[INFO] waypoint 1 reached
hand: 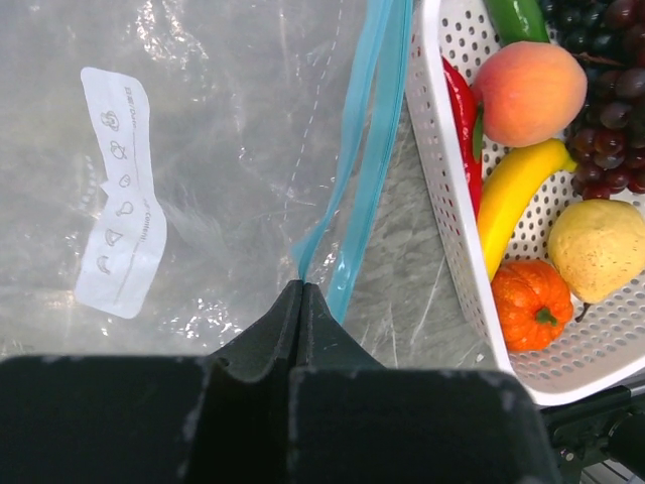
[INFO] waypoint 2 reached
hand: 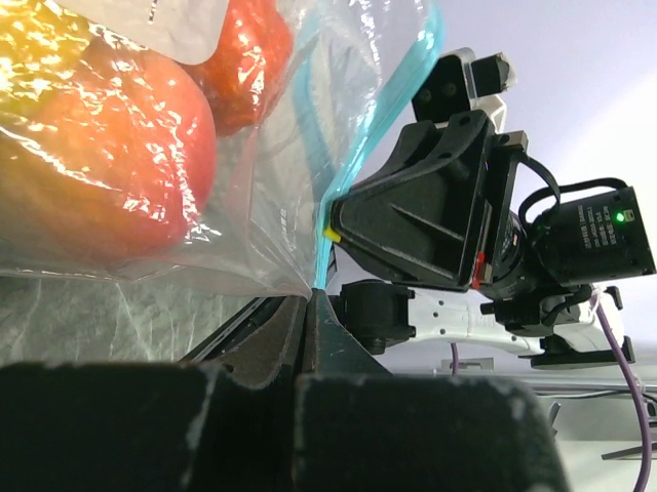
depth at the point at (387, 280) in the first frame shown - 346 millimeters
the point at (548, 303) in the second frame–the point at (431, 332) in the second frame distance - 185 millimeters
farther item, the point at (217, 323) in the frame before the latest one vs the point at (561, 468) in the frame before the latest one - the point at (561, 468) in the frame before the latest one
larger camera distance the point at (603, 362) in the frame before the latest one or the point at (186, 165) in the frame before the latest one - the point at (603, 362) in the frame before the latest one
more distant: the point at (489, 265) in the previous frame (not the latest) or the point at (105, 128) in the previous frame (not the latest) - the point at (489, 265) in the previous frame (not the latest)
